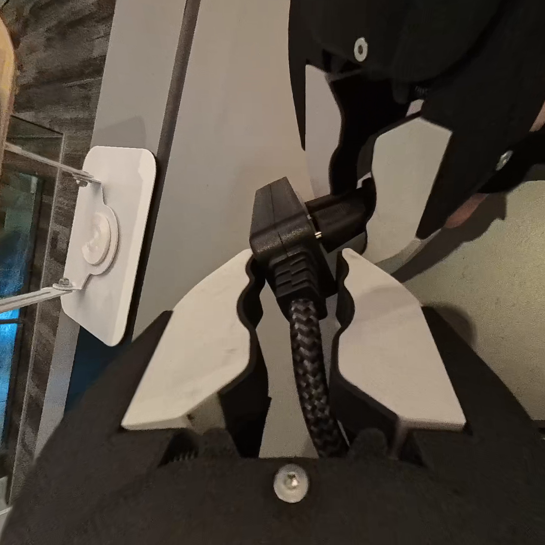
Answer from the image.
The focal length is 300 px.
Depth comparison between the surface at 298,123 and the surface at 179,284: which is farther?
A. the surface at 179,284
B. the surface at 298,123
A
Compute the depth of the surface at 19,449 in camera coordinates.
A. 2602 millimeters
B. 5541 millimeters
A
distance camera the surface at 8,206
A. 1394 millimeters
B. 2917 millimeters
B
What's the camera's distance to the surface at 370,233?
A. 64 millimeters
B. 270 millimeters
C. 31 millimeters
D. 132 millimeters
D
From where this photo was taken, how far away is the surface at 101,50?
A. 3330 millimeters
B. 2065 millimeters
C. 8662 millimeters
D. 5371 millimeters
B
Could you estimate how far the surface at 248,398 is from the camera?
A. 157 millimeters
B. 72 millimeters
B
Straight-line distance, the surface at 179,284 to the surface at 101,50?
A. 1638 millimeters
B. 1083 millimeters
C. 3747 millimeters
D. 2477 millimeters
D
